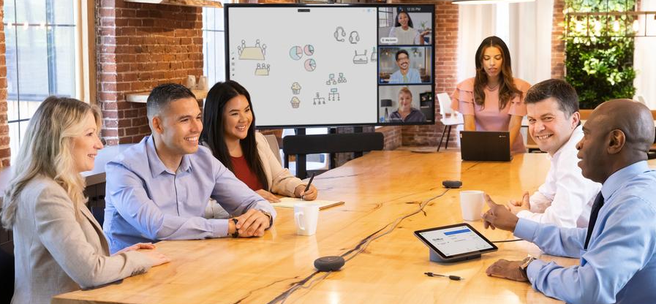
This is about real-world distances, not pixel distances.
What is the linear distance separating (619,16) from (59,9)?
875 cm

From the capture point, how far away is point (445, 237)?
2.48 m

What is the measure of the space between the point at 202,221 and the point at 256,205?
33 cm

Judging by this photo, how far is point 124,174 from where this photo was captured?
9.54 ft

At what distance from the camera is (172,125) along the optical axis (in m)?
3.02

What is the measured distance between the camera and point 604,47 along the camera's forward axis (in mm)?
11810

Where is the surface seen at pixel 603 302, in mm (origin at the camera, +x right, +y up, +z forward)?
(654, -358, 1908)

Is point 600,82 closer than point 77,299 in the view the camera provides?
No

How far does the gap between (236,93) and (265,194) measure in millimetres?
515

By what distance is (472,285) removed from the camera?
7.09 ft

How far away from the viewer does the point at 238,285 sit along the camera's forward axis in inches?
85.1

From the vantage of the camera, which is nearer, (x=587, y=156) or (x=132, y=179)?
(x=587, y=156)

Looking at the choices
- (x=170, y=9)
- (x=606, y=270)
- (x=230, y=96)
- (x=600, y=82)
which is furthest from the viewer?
(x=600, y=82)

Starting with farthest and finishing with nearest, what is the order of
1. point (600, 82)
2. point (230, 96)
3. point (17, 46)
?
1. point (600, 82)
2. point (17, 46)
3. point (230, 96)

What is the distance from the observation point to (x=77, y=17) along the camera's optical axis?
567cm

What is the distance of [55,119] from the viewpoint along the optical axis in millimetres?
2426

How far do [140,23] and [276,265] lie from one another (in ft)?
13.4

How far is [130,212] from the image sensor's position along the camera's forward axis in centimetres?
286

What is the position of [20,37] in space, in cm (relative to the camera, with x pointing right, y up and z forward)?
(-194, 72, 510)

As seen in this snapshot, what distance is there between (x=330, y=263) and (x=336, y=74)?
3.37 meters

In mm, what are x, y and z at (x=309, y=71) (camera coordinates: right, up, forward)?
(-125, 554, 5514)

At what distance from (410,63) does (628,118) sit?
3706 mm

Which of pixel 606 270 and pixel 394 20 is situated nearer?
pixel 606 270
